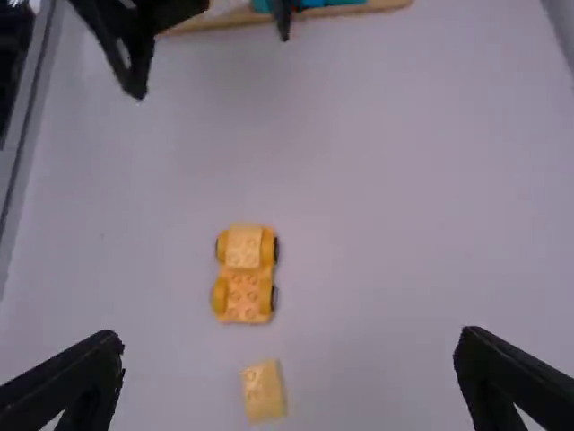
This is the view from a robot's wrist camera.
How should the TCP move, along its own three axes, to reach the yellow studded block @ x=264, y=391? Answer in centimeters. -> 2.3cm to the left, then 20.1cm down, then 14.4cm forward
